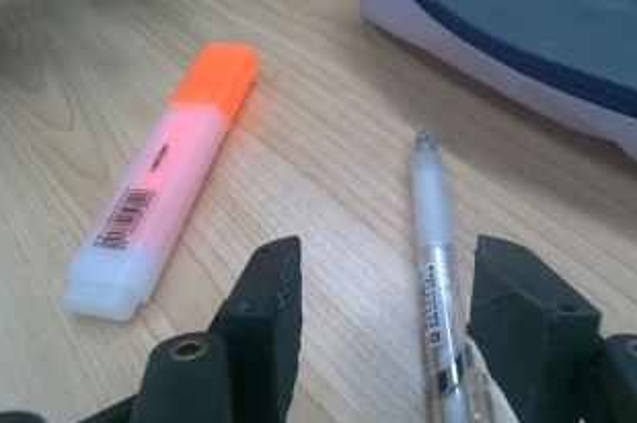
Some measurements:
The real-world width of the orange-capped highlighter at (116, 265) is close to 0.9 inches.
